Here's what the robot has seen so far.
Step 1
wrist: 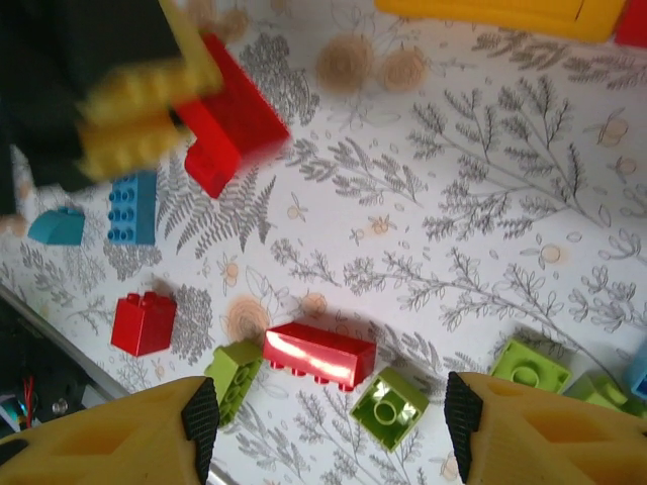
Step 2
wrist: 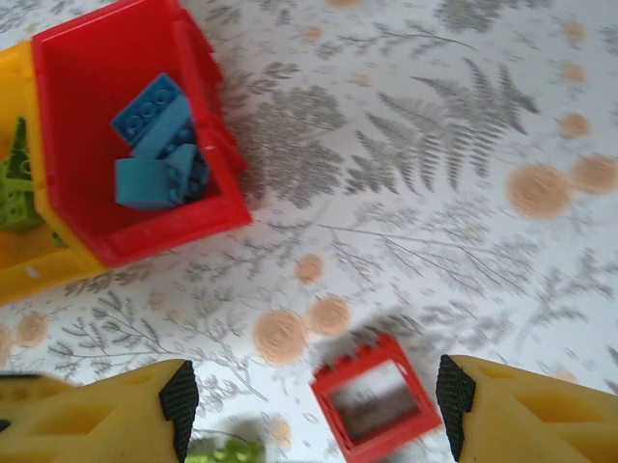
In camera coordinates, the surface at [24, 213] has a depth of 32.0 centimeters.
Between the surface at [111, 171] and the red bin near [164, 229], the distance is 8.6 centimeters.
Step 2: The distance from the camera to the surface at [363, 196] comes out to 29.3 centimeters.
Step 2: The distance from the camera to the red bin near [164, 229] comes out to 27.4 centimeters.
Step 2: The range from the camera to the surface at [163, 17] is 28.6 centimeters.
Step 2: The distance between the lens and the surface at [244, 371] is 28.3 centimeters.
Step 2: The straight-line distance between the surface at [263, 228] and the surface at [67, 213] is 13.7 centimeters.
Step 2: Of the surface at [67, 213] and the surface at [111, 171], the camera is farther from the surface at [111, 171].
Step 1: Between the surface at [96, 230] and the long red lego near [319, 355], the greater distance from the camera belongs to the surface at [96, 230].
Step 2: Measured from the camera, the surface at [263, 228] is 30.3 centimeters away.
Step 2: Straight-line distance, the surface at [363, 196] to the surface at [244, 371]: 16.1 centimeters.
